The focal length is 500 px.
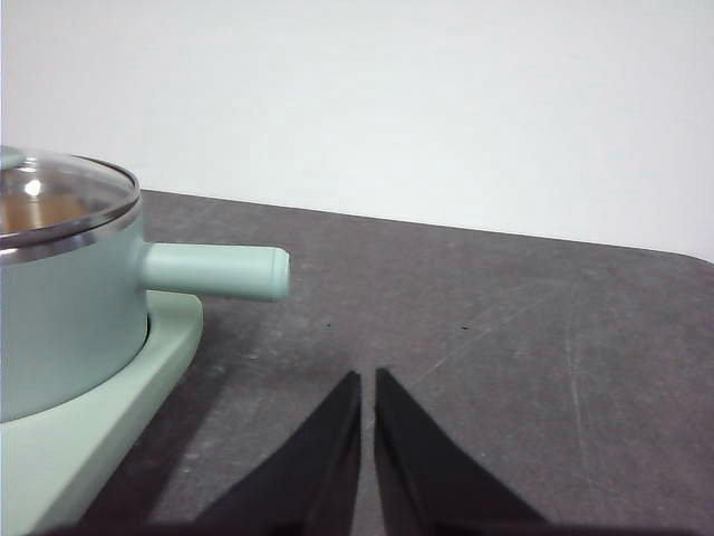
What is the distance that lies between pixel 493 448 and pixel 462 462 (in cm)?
27.7

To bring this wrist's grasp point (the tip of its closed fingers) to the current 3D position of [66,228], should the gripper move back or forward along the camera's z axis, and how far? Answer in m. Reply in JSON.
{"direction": "forward", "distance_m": 0.104}

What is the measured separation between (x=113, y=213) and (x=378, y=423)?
0.20 meters

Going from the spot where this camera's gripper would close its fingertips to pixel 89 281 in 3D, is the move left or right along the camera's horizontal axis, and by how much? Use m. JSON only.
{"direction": "left", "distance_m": 0.135}

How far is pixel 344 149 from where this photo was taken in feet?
2.34

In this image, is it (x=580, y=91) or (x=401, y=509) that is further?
(x=580, y=91)

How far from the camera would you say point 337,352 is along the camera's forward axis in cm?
41.7

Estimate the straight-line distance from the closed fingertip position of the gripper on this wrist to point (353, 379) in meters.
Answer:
0.008

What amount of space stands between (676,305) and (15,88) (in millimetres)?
910

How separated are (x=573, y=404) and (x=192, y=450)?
275 mm

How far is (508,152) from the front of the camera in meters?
0.70

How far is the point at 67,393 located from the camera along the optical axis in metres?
0.25

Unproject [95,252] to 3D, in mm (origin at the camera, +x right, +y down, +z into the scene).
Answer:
(-130, -6, 243)

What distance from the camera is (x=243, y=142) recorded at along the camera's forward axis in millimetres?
720

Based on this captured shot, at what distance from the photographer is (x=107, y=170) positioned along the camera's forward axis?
31.1cm

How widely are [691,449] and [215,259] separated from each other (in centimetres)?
34.3

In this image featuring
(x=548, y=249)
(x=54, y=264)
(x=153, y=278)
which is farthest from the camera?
(x=548, y=249)

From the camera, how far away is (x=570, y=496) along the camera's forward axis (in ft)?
0.99

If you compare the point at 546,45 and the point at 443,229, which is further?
the point at 443,229

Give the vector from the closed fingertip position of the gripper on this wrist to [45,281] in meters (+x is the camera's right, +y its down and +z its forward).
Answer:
(-0.144, -0.023, 0.102)

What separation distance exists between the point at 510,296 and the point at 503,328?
0.08 m

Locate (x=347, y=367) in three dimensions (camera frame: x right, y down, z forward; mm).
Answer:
(-15, 81, 398)

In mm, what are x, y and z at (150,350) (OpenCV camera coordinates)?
(-128, 50, 300)

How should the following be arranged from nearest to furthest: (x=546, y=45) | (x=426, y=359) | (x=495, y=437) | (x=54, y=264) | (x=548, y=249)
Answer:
(x=54, y=264)
(x=495, y=437)
(x=426, y=359)
(x=546, y=45)
(x=548, y=249)

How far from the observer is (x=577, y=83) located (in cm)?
65.5

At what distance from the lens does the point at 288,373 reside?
1.262 ft
